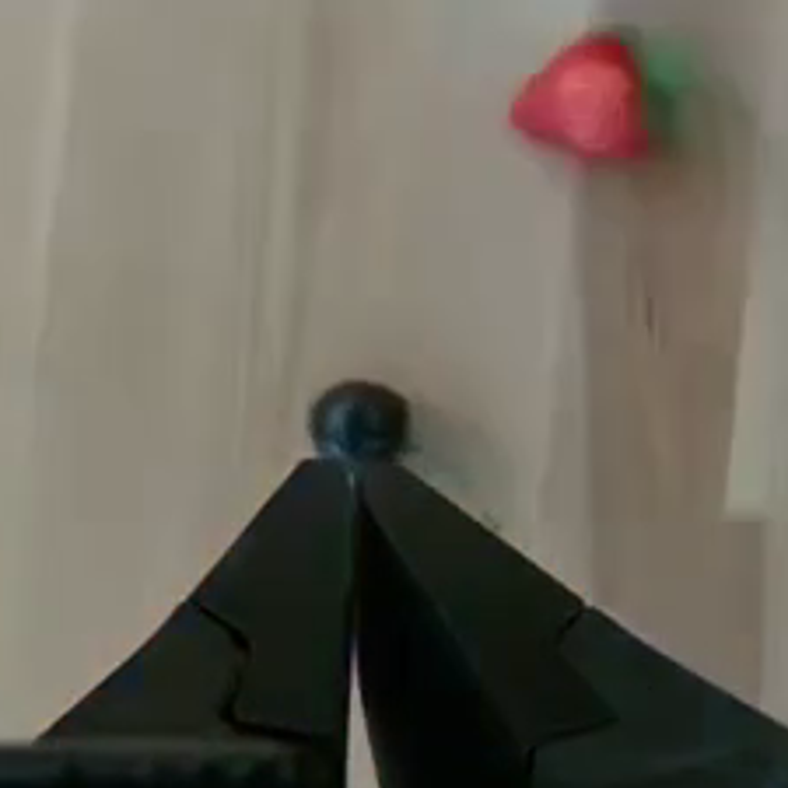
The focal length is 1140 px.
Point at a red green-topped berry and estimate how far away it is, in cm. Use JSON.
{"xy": [586, 96], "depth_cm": 26.5}
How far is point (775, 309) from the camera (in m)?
0.281
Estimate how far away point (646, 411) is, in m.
0.284
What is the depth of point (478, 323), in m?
0.289
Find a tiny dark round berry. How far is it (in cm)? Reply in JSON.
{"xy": [355, 422], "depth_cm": 28.5}
